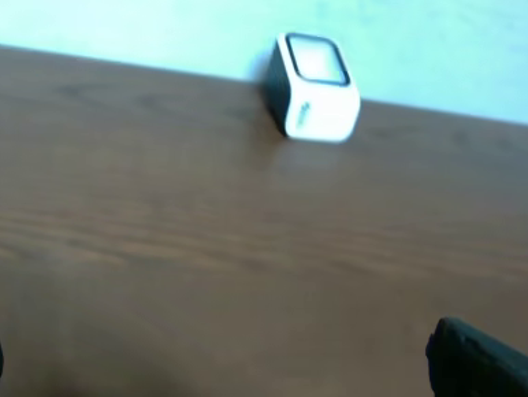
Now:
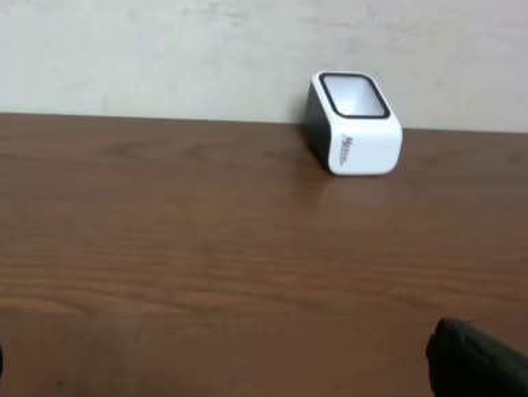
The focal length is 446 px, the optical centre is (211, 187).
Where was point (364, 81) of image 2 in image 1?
[329, 46]
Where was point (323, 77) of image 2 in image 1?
[289, 37]
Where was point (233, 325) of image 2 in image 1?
[173, 278]
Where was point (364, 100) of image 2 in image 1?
[327, 65]
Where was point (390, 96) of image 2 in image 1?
[352, 64]
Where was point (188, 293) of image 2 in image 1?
[130, 244]
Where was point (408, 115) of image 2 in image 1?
[365, 85]
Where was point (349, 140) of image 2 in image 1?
[308, 104]
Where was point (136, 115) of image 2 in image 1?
[92, 56]
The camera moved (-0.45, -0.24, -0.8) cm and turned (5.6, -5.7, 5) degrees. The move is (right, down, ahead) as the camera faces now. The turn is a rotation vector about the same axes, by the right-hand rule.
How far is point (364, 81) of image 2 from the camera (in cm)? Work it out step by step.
In image 1: (329, 46)
Lens distortion: small
Without the rotation = (329, 46) rotated by (-5.6, 5.7, -5) degrees = (363, 78)
Disparity in y = 78 - 81 = -3 px, too small to triangulate
Depth by eye ≈ 53.8 cm
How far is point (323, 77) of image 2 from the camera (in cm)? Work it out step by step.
In image 1: (289, 37)
Lens distortion: small
Without the rotation = (289, 37) rotated by (-5.6, 5.7, -5) degrees = (321, 73)
Disparity in y = 73 - 77 = -4 px, too small to triangulate
Depth by eye ≈ 53.4 cm
